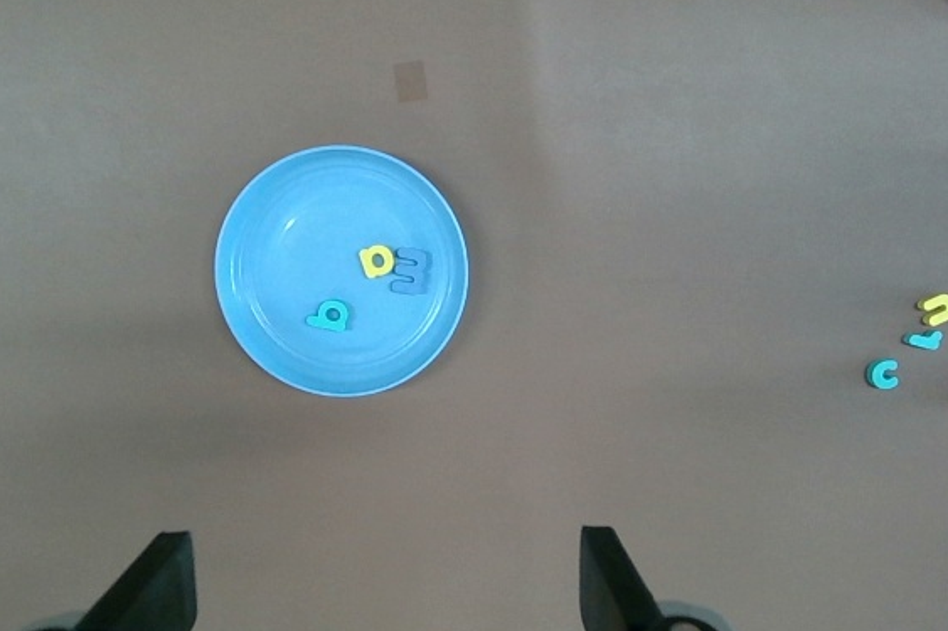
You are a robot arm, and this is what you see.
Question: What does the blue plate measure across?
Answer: About 19.8 centimeters.

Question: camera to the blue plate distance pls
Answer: That's 52.8 centimeters.

